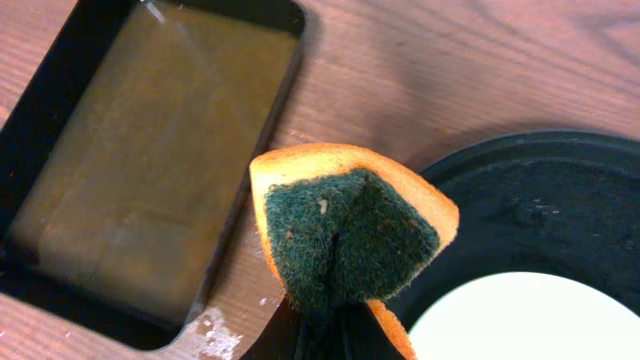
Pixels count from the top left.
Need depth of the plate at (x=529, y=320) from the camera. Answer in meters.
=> 0.223 meters from the camera.
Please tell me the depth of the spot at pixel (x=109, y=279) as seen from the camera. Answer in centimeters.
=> Looks like 24.4 centimeters.
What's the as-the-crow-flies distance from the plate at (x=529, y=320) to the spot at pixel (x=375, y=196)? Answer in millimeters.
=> They're about 218 millimeters apart.
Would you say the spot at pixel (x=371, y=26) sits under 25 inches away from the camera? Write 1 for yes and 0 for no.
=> 1
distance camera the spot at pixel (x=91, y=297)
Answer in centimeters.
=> Somewhere near 24.1 centimeters.
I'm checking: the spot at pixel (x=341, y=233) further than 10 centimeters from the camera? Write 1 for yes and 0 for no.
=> 0
